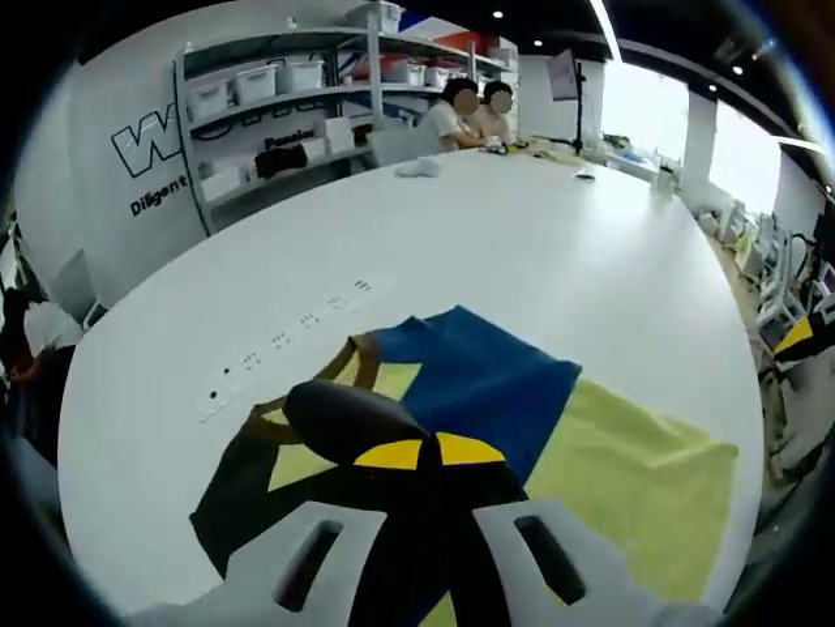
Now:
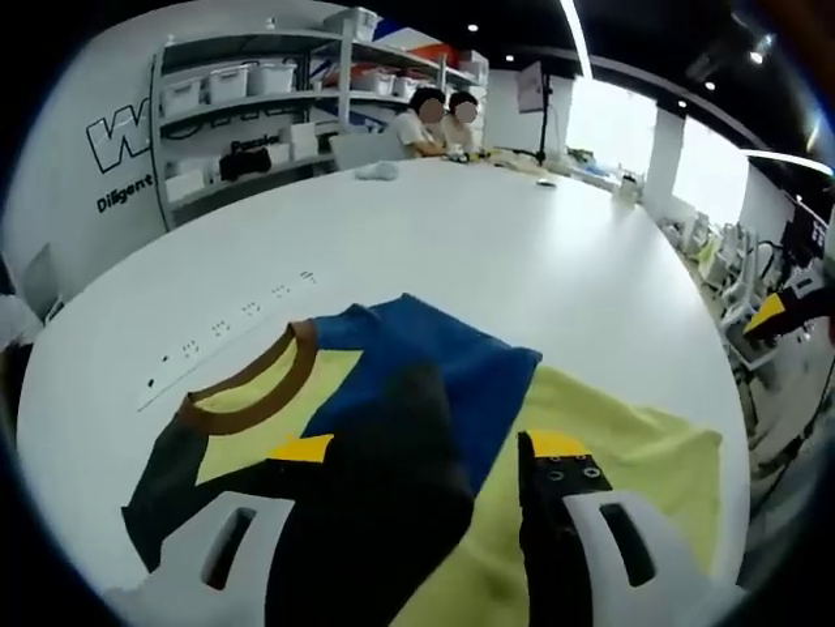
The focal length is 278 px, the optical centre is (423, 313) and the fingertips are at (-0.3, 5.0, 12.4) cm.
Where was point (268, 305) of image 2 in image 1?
[326, 316]
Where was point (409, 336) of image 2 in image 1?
[463, 349]
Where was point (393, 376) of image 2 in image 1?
[450, 389]
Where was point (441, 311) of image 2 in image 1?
[492, 324]
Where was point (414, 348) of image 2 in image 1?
[468, 361]
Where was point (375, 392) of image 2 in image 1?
[434, 404]
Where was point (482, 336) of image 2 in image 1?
[529, 349]
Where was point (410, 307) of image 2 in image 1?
[463, 320]
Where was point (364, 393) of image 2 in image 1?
[424, 405]
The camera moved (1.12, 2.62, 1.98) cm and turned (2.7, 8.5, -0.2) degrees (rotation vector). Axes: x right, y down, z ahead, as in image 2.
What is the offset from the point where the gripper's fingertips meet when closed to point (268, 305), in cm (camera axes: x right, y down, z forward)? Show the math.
Same point in image 1: (326, 316)
Lens distortion: too large to triangulate
Estimated depth ≈ 26.6 cm
Right of the camera ≈ -16.8 cm
Down from the camera ≈ -0.9 cm
From the fingertips = (right, down, depth) − fingertips = (-16.8, -0.9, 26.6) − (-0.3, 5.0, 12.4) = (-16.5, -5.9, 14.2) cm
Is that point where the fingertips would close? no
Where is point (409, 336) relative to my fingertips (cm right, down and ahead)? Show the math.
Same point in image 1: (463, 349)
Lens distortion: small
With the camera's turn undone = (463, 349) rotated by (-2.7, -8.5, 0.2) degrees = (421, 362)
Parallax in y = 362 − 336 = 26 px
Pixels from centre = 362 − 313 = 49 px
Depth = (focal length × move down − pixels from centre × move ahead) / parallax = (278 × 2.62 − 49 × 1.98) / 26 = (728.36 − 97.02) / 26 = 631.34 / 26 = 24.3 cm
Right of the camera = (x − centre x) × depth / focal length = (409 − 423) × 24.3 / 278 = -1.2 cm
Down from the camera = (y − centre y) × depth / focal length = (336 − 313) × 24.3 / 278 = 2.0 cm
From the fingertips = (right, down, depth) − fingertips = (-1.2, 2.0, 24.3) − (-0.3, 5.0, 12.4) = (-0.9, -3.0, 11.9) cm
Is that point where the fingertips would close? no
